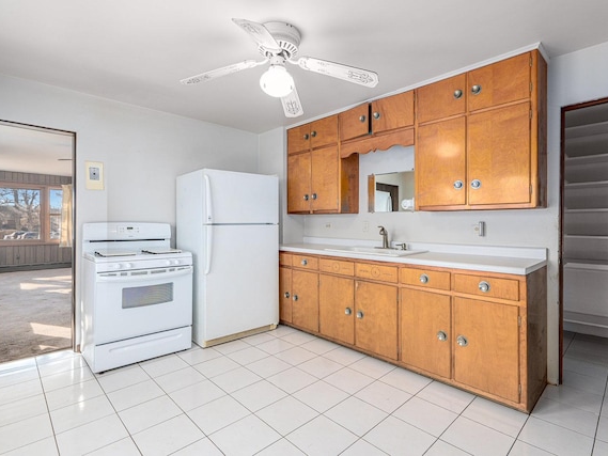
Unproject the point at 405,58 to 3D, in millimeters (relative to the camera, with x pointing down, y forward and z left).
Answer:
(-1246, 2436, -746)

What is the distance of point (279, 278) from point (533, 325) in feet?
7.95

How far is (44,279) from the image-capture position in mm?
6757

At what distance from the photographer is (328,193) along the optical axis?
3.63 metres

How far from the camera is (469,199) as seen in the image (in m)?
2.50

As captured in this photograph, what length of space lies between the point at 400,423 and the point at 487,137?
2015 mm

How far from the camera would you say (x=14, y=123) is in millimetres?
2858

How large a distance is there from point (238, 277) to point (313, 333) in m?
0.96

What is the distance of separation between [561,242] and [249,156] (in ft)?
11.4

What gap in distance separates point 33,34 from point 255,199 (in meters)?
2.03

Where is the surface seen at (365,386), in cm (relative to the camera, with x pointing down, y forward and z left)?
(115, 242, -45)

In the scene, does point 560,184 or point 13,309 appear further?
point 13,309

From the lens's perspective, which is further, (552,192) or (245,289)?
(245,289)

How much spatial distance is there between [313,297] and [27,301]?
4.44 meters

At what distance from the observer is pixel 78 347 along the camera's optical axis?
3.14 m

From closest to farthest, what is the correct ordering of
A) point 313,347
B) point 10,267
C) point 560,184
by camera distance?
point 560,184 < point 313,347 < point 10,267

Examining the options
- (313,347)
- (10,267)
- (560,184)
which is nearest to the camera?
(560,184)

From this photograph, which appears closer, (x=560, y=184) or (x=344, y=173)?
(x=560, y=184)

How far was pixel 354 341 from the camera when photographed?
301 centimetres

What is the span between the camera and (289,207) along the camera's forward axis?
415 centimetres

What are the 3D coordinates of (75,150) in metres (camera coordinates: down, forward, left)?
(-0.72, 3.12, 2.10)

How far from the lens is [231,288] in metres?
3.35

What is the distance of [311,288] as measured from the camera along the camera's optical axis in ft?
11.2
